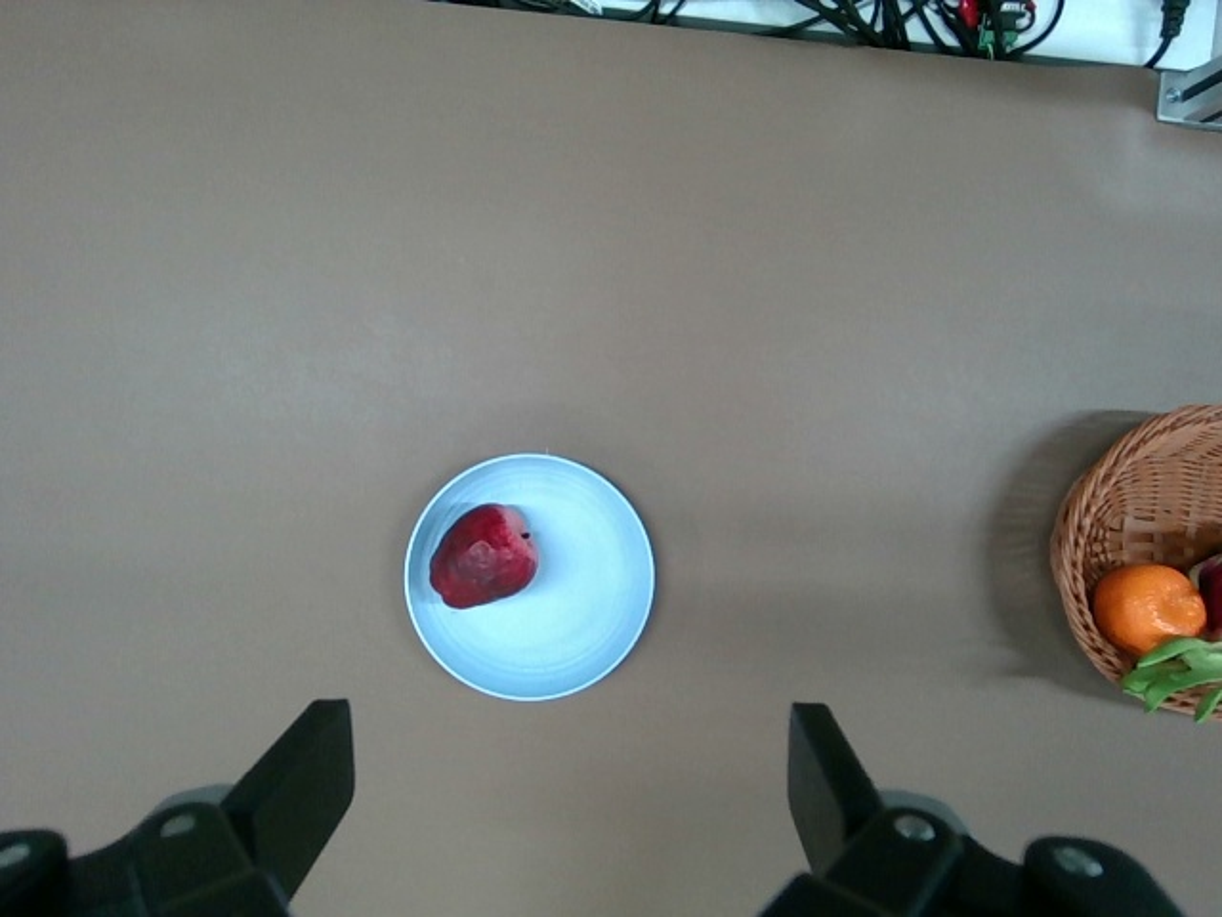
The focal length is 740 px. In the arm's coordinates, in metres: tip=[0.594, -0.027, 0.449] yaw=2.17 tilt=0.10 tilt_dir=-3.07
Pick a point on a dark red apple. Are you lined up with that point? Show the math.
Dark red apple: at (485, 562)
Spot straight below the gripper: (578, 543)
Offset right in the picture: about -0.067 m
Offset up in the picture: about -0.006 m
Picture right, in the arm's axes = (cos(yaw), sin(yaw)) = (cos(2.17), sin(2.17)) = (-0.564, 0.826)
Picture up, in the arm's axes = (-sin(yaw), cos(yaw)) = (-0.826, -0.564)
Move = offset right * picture right + offset up * picture up = -0.067 * (-0.564, 0.826) + (-0.006) * (-0.826, -0.564) = (0.043, -0.052) m
Target = tip + move = (0.594, -0.027) + (0.043, -0.052) = (0.637, -0.079) m
Distance to move = sqrt(0.043^2 + (-0.052)^2) = 0.067 m
Lined up (within 0.02 m)? 0.067 >= 0.02, so no
